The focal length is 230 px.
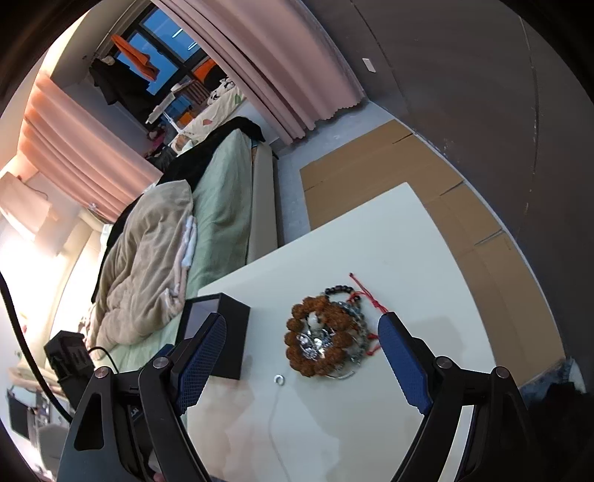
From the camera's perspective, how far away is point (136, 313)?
46.1cm

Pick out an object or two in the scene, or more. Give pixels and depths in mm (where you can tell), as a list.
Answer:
- box (231, 333): 294 mm
- small silver ring (279, 379)

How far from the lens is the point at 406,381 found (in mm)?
75

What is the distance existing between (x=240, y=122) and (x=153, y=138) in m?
1.67

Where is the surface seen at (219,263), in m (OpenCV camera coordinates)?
(-0.213, 0.021, 0.578)

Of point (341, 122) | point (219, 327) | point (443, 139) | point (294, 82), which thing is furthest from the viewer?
point (341, 122)

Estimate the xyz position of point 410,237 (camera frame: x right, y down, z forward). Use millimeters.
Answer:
(127, -21, 241)

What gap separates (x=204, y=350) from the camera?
84 mm

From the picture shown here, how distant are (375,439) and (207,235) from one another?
604mm

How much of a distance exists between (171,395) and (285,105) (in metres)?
1.63

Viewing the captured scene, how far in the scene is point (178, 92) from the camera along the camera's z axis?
1.35 metres

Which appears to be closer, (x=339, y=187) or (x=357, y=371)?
(x=357, y=371)

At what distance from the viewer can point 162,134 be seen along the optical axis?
1959 mm

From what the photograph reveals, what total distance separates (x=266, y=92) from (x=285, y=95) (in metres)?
0.13

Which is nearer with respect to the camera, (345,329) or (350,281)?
(345,329)

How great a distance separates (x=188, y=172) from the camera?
0.99 meters

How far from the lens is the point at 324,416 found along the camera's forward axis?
0.20 m

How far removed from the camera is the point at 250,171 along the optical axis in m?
1.00
